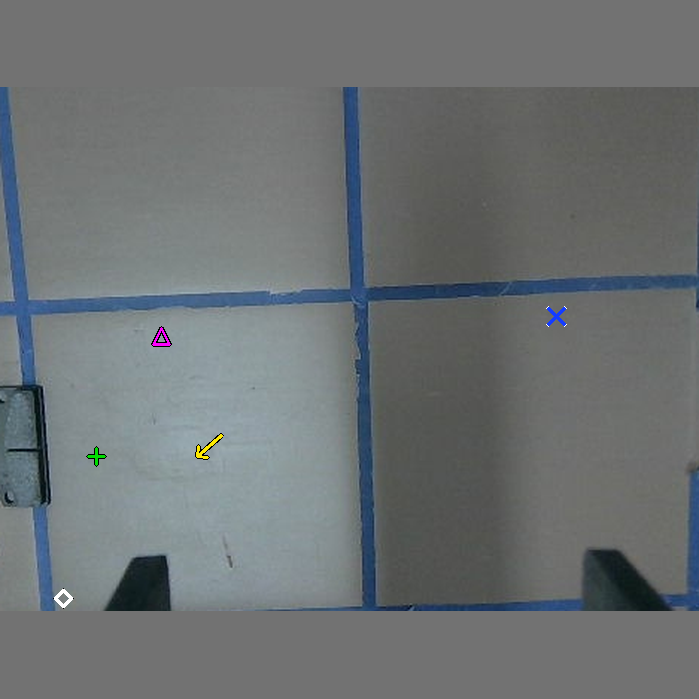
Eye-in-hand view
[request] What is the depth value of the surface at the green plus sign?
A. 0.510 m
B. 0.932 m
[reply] A
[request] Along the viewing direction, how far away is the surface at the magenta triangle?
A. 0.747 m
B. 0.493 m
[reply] B
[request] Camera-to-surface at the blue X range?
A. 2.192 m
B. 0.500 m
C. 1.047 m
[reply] B
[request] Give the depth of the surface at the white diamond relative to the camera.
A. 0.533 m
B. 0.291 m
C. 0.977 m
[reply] A
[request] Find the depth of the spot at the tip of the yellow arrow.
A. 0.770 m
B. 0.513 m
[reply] B
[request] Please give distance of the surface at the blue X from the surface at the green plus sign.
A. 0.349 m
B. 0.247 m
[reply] A
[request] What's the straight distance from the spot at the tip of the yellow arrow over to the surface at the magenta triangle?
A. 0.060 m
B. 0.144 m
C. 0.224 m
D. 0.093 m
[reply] D
